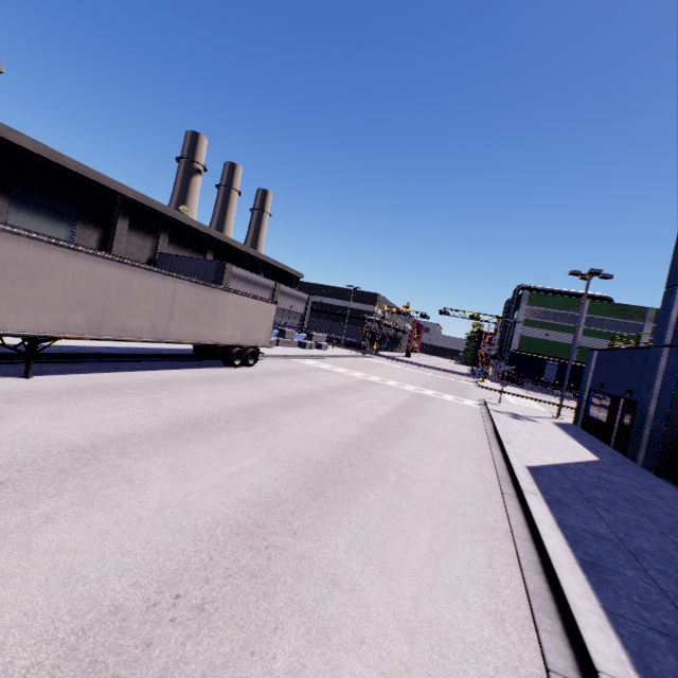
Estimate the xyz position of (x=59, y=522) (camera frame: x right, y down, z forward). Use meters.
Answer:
(-3.59, 2.36, 4.36)

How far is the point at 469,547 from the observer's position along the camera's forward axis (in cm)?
575

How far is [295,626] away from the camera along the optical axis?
3.58 meters

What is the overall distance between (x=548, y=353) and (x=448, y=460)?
169ft

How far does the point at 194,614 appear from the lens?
3471mm

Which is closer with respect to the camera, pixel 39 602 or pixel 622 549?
pixel 39 602

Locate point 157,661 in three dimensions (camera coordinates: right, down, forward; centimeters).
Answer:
(-159, 282, 296)

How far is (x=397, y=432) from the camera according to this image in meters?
12.0

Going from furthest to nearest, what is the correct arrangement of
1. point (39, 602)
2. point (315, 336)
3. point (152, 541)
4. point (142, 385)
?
point (315, 336) → point (142, 385) → point (152, 541) → point (39, 602)

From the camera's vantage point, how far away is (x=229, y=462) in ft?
23.1

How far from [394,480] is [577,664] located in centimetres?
434

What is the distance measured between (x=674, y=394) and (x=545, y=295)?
45.7m

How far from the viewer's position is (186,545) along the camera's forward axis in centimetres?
443

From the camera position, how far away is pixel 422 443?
37.2ft

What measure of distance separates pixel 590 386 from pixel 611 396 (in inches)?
136

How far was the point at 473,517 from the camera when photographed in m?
6.84

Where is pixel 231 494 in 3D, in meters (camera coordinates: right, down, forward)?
(-1.86, 2.68, 5.86)

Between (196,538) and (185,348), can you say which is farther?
(185,348)

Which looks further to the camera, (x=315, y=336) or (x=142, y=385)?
(x=315, y=336)

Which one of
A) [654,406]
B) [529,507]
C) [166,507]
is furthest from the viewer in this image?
[654,406]

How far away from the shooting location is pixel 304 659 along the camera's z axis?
3.25 meters

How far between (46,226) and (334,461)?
27.5 meters

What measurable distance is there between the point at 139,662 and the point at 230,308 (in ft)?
48.9
